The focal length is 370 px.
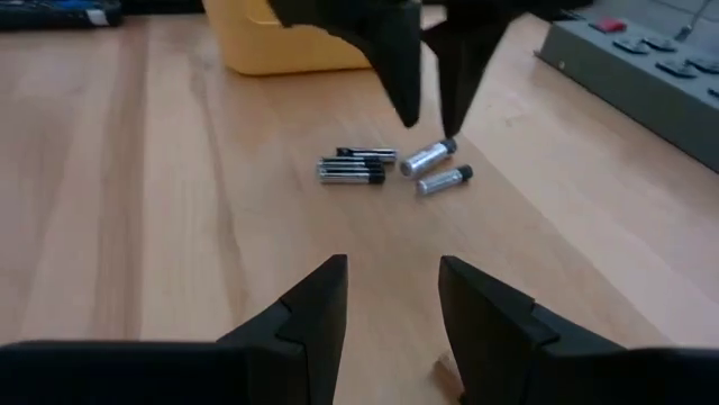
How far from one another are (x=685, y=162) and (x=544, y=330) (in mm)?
330

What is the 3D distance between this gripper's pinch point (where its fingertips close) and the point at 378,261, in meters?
0.089

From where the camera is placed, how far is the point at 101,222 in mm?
200

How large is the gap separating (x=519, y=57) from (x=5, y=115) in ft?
1.581

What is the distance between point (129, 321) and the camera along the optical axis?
0.161 m

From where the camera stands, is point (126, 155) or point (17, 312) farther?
point (126, 155)

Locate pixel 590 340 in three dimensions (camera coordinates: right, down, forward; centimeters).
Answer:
(3.8, 2.3, 6.1)

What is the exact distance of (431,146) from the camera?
0.850ft

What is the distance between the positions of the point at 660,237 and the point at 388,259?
0.579 ft

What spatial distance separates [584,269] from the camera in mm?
205

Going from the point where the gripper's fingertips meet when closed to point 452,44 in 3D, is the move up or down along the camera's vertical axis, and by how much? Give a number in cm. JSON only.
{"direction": "up", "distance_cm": 9.3}

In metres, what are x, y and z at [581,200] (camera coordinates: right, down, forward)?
(0.149, -0.002, 0.248)

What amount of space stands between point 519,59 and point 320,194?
32.6 cm

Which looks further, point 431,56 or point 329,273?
point 431,56

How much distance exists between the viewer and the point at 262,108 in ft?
0.973

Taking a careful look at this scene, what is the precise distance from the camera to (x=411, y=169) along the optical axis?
0.796ft

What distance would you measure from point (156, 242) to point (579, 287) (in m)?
0.228

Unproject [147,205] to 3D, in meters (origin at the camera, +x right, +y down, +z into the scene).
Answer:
(-0.126, 0.001, 0.211)

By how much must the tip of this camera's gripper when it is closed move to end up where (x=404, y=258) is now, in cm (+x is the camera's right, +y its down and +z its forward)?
(1.2, 1.1, 9.1)

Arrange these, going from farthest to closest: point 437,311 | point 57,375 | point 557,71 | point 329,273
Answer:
point 557,71, point 437,311, point 329,273, point 57,375

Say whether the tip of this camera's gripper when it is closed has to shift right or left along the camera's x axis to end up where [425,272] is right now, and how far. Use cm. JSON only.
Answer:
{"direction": "right", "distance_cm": 2.2}

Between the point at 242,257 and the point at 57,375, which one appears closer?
the point at 57,375

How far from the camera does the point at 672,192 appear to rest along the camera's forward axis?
0.263 meters

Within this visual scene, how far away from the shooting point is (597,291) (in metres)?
0.195

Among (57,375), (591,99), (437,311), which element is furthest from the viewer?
(591,99)

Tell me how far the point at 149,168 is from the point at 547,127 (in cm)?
31.1

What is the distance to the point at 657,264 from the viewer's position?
0.695ft
